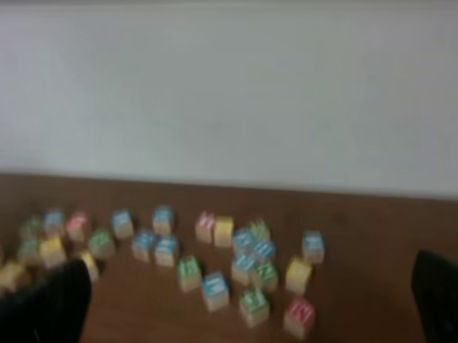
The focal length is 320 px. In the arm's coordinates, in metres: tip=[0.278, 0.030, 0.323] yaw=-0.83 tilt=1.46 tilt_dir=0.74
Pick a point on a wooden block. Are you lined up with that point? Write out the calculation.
Wooden block: at (300, 314)
Going straight down, the gripper lands: below the picture
Gap right in the picture ≈ 0.060 m
Gap up in the picture ≈ 0.187 m
Picture right, in the arm's axes = (cos(yaw), sin(yaw)) = (cos(-0.83), sin(-0.83)) = (0.675, -0.738)
Picture up, in the arm's axes = (-sin(yaw), cos(yaw)) = (0.738, 0.675)
Move = gap right * picture right + gap up * picture up = 0.060 * (0.675, -0.738) + 0.187 * (0.738, 0.675) = (0.179, 0.082) m
Goal = tip + move = (0.278, 0.030) + (0.179, 0.082) = (0.457, 0.112) m
Length of the move = sqrt(0.179^2 + 0.082^2) = 0.197 m
Lined up (within 0.02 m)? 0.197 >= 0.02, so no
